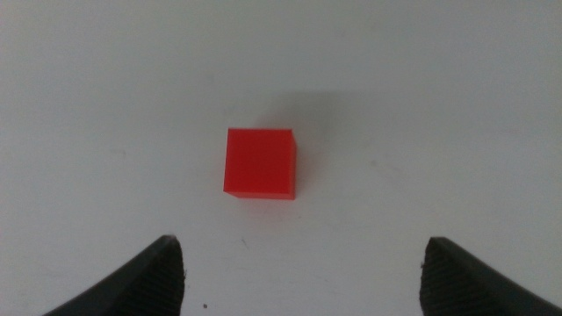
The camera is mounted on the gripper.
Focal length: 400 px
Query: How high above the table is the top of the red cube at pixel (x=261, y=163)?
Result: Approx. 5.8cm.
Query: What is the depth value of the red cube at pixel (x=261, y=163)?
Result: Approx. 28.9cm.
